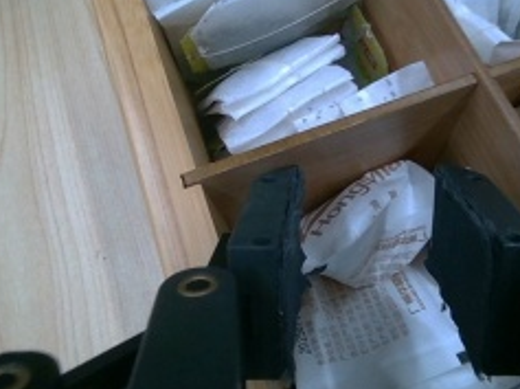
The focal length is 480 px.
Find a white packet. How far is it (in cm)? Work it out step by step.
Location: (365, 229)
Endpoints: (345, 191), (398, 267)
Size in the image = sqrt((398 - 345)^2 + (267 - 191)^2) = 93 px
Physical size ≈ 2.5 cm
Depth = focal length * physical size / size in the image = 480 * 2.5 / 93 = 12.9 cm
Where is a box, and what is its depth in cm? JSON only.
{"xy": [457, 124], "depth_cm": 12.7}
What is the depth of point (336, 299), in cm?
12.5
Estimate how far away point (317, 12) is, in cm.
14.8
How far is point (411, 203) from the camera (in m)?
0.128
